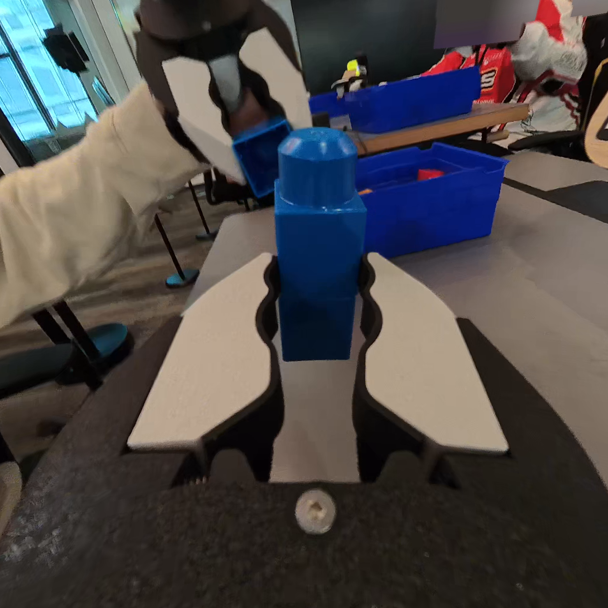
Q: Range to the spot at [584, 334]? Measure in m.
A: 0.274 metres
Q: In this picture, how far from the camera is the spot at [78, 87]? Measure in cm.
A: 391.2 centimetres
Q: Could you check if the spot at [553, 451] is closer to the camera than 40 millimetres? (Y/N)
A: N
